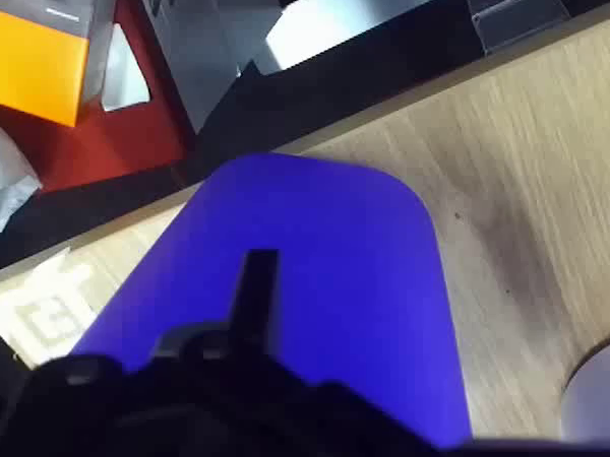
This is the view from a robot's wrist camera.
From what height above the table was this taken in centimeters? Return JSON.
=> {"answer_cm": 43.4}
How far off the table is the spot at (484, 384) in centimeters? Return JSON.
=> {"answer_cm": 0.0}
